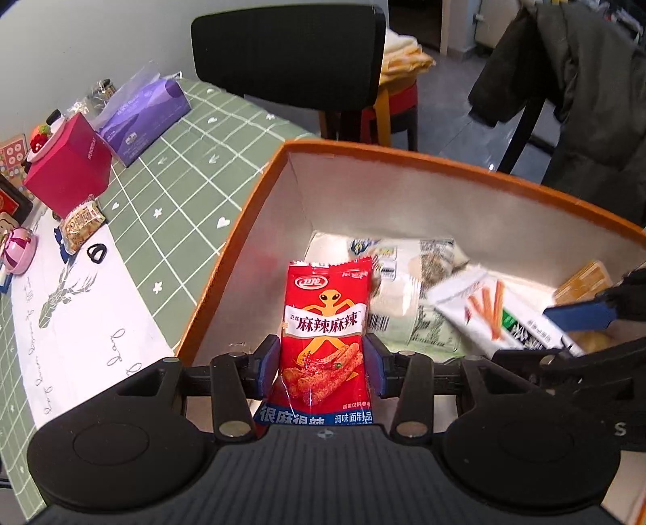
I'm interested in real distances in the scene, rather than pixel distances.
Distance (the spot at pixel (294,73), the spot at pixel (116,124)) = 29.8 centimetres
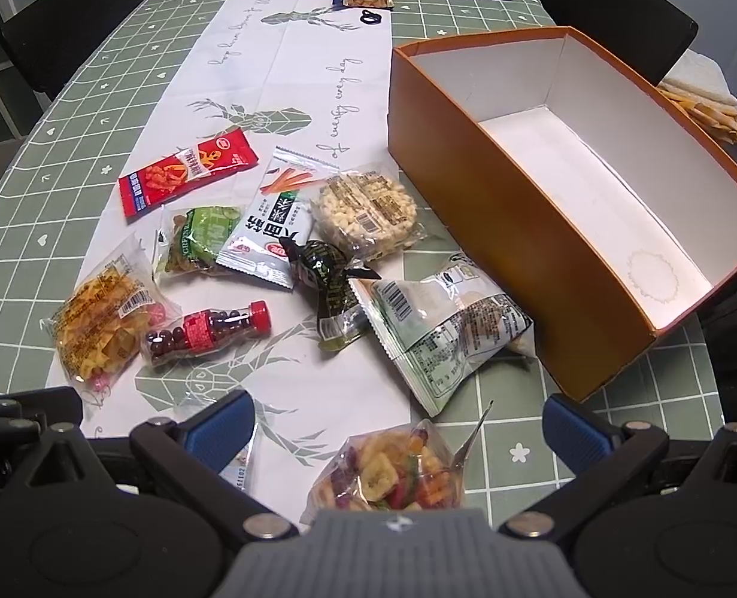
Distance (the spot at pixel (523,101), the spot at pixel (425,275)) = 25.9 centimetres
